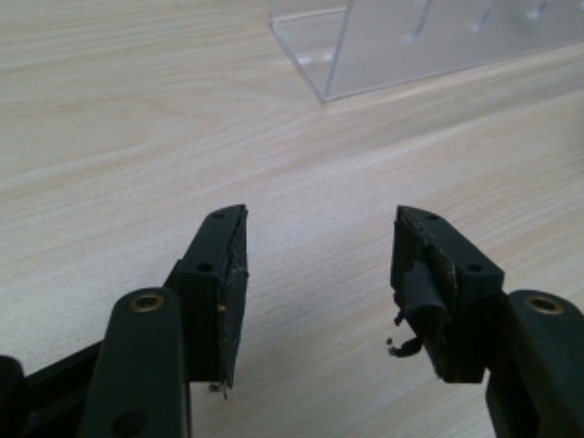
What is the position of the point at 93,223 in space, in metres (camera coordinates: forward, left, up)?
(0.142, 0.072, -0.002)

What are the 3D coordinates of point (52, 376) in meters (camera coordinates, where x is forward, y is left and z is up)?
(0.062, 0.038, -0.025)

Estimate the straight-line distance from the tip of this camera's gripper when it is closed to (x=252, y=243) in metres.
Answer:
0.040

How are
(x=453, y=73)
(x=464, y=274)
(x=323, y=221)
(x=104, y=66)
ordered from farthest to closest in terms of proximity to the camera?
(x=453, y=73) → (x=104, y=66) → (x=323, y=221) → (x=464, y=274)

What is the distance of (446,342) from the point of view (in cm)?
7.8

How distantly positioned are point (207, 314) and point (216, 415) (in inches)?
2.29

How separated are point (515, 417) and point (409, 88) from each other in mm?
170

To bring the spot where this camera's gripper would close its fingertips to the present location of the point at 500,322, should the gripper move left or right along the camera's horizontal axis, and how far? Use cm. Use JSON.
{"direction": "right", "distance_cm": 2.9}

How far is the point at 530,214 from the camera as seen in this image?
6.72 inches

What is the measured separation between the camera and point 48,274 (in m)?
0.131

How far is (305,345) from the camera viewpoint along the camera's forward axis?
0.426 ft

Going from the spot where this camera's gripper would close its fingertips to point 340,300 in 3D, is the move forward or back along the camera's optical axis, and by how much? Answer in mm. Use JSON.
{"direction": "forward", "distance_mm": 26}

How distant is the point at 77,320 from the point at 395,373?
0.103 metres

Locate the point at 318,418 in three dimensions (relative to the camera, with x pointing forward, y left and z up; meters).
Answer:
(0.119, -0.008, -0.060)

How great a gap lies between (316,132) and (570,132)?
132mm

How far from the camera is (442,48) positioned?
0.625 feet

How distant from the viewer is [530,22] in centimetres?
20.4

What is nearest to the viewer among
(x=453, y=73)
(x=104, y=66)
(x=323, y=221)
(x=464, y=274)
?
(x=464, y=274)

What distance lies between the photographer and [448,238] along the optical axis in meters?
0.086

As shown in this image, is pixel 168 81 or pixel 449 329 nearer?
pixel 449 329

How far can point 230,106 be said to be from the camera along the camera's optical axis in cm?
18.0

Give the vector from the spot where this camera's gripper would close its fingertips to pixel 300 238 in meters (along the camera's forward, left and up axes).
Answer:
(0.037, 0.005, 0.000)

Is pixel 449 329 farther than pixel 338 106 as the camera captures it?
No

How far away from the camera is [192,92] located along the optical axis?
182 millimetres

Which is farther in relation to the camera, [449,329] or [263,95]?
[263,95]

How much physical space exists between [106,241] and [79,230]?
0.011 m

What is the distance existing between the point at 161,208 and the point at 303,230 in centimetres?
5.4
